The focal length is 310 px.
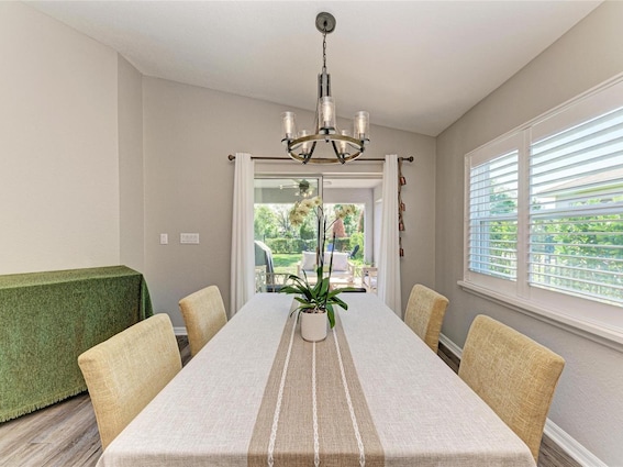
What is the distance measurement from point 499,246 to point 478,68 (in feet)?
4.23

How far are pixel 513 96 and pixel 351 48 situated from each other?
1174mm

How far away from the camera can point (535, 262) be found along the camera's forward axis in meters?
1.92

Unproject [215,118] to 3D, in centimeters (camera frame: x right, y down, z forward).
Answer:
(-105, -127, 342)

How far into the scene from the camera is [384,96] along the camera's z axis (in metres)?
2.71

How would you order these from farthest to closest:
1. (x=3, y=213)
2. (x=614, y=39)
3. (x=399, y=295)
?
(x=399, y=295) > (x=3, y=213) > (x=614, y=39)

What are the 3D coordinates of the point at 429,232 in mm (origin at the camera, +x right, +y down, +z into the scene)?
(1340, -12, 3494)

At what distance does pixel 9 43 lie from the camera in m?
2.24

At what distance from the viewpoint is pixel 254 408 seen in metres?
0.84

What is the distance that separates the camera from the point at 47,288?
208 centimetres

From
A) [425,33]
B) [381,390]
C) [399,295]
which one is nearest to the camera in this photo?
[381,390]

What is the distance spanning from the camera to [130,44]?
2.74 meters

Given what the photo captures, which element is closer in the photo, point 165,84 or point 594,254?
point 594,254

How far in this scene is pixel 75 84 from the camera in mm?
2642

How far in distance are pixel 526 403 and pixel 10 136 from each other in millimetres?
3310

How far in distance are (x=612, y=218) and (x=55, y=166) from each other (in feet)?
12.0

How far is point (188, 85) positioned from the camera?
134 inches

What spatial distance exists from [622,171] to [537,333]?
103 cm

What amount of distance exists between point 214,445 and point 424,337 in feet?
4.19

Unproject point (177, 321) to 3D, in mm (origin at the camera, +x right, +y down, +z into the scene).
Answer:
(-1531, 1006, 3550)

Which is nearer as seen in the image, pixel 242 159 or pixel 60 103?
pixel 60 103

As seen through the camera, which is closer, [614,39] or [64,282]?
[614,39]

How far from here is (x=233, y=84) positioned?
315cm
